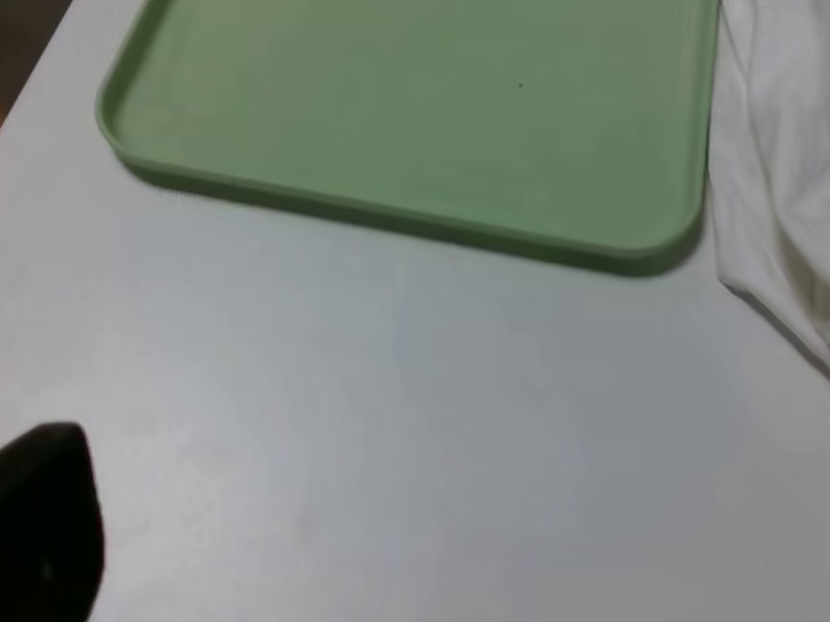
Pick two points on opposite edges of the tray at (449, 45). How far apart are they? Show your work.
Actual size ≈ 26.9 cm
Edges: (140, 17), (712, 64)
Size in the image = √((712 - 140)² + (64 - 17)²) = 574 px
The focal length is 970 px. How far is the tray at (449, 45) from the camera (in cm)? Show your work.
Distance from the camera = focal length × actual size / size in the image = 970 × 26.9 / 574 = 45.5 cm
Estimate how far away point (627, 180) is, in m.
0.43
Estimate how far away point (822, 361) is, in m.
0.39
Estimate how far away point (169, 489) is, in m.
0.35
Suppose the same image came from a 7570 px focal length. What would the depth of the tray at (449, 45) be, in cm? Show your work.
Distance from the camera = focal length × actual size / size in the image = 7570 × 26.9 / 574 = 354.8 cm
